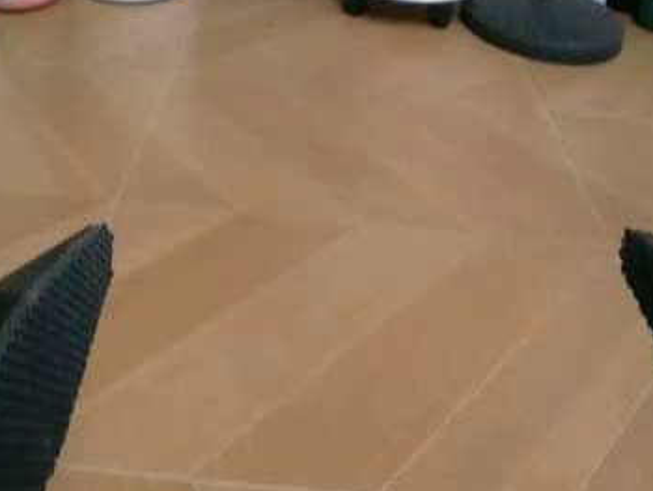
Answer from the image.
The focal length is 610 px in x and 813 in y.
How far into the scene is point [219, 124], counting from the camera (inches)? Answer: Looks like 45.3 in.
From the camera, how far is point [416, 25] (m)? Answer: 1.577 m from the camera.
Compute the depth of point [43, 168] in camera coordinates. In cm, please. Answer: Depth: 100.5 cm.
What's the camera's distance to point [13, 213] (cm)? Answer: Around 91.5 cm.
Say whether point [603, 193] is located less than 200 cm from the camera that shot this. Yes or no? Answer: yes
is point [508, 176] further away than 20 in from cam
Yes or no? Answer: yes
